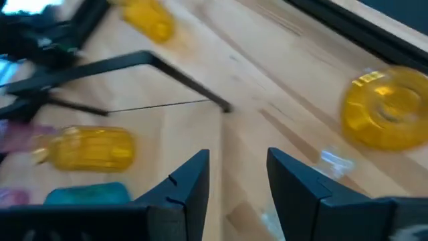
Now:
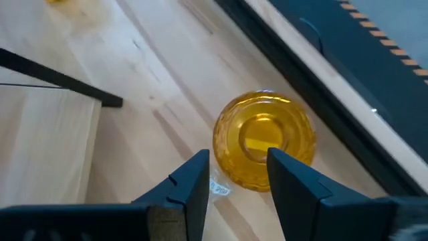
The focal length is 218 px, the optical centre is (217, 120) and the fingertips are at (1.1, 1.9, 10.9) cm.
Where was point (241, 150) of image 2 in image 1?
[384, 118]
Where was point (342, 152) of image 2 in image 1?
out of view
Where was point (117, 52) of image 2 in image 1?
[218, 68]
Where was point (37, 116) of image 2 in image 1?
[175, 127]
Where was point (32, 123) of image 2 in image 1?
[172, 133]
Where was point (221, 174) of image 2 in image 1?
[343, 149]
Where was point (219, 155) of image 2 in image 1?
[357, 128]
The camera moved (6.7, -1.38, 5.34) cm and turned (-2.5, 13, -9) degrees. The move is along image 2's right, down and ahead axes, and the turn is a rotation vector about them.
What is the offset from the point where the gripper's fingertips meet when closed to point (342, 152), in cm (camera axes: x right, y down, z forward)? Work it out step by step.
In image 1: out of view, so can't triangulate
Estimated depth ≈ 21.4 cm
Right of the camera = (x − centre x) × depth ÷ focal length = (342 − 217) × 21.4 ÷ 218 = 12.3 cm
Down from the camera = (y − centre y) × depth ÷ focal length = (152 − 120) × 21.4 ÷ 218 = 3.1 cm
Offset = (right, down, depth) − fingertips = (12.3, 3.1, 21.4) − (1.1, 1.9, 10.9) = (11.2, 1.2, 10.5) cm
Would the fingertips close on that exact spot? no
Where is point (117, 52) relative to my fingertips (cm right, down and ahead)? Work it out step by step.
In image 1: (218, 68)
Lens distortion: small
Corrected for the turn = (218, 68) rotated by (2.5, -13, 9) degrees = (177, 53)
Shift in x = 177 − 117 = 60 px
Pixels from centre = 177 − 217 = -40 px
Depth = (focal length × move right − pixels from centre × move ahead) ÷ shift = (218 × 6.7 − (-40) × 5.34) ÷ 60 = (1460.6 − (-213.6)) ÷ 60 = 1674.2 ÷ 60 = 27.9 cm
Right of the camera ≈ -13.0 cm
Down from the camera ≈ -8.8 cm
Offset = (right, down, depth) − fingertips = (-13.0, -8.8, 27.9) − (1.1, 1.9, 10.9) = (-14.1, -10.7, 17.0) cm
Would the fingertips close on that exact spot? no
